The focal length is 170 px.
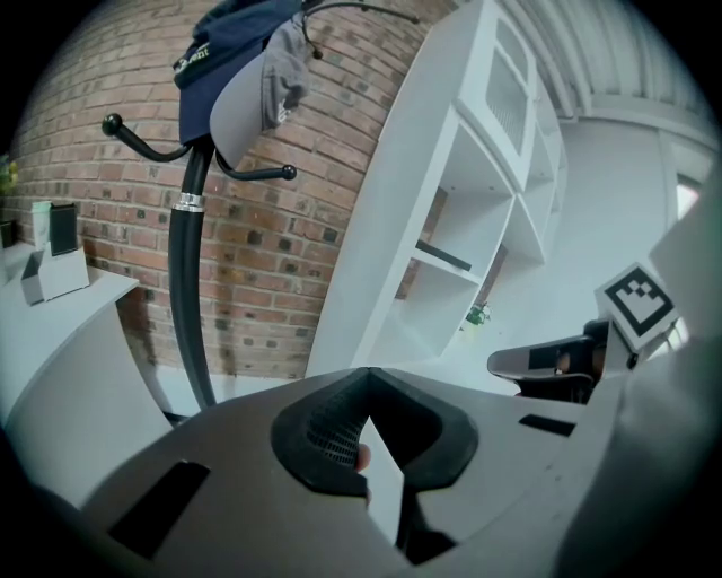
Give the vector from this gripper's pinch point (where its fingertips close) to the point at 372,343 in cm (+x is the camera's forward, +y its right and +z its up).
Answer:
(18.5, 0.6, -4.6)

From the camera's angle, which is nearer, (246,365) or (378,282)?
(378,282)

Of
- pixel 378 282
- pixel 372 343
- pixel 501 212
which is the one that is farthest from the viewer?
pixel 501 212

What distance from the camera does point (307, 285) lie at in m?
0.520

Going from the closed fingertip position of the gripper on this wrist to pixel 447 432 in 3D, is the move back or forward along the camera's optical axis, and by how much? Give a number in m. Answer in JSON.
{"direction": "back", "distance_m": 0.065}

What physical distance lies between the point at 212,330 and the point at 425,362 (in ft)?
2.173

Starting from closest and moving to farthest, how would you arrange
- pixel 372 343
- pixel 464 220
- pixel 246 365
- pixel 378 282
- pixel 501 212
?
pixel 378 282 < pixel 372 343 < pixel 501 212 < pixel 464 220 < pixel 246 365

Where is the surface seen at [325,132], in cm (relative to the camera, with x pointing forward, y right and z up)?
(35.3, -10.5, 41.6)

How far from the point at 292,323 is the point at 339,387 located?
0.531m

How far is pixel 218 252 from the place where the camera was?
372 millimetres

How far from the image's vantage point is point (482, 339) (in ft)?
2.364

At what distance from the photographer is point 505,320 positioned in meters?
0.811

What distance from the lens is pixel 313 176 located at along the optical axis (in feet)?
1.299

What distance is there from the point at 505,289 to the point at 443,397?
1.106 m

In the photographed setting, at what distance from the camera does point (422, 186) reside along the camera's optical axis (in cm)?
21.1

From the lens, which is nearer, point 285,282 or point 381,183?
point 381,183

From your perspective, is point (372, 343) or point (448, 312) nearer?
point (372, 343)

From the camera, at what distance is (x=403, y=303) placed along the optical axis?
1.981 feet

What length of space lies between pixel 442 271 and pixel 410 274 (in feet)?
0.577

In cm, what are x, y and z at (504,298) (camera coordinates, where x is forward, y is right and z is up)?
(83.6, 82.4, -6.0)

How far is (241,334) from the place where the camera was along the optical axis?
0.490 m

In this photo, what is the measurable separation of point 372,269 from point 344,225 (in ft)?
0.872

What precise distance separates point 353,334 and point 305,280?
0.281 m

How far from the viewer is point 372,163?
14.57 inches

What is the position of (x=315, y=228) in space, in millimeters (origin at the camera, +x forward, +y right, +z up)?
(459, -141, 171)

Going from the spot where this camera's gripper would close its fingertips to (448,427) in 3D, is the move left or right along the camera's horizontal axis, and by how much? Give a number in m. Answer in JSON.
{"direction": "right", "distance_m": 0.022}

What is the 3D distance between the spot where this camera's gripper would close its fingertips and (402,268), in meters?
0.175
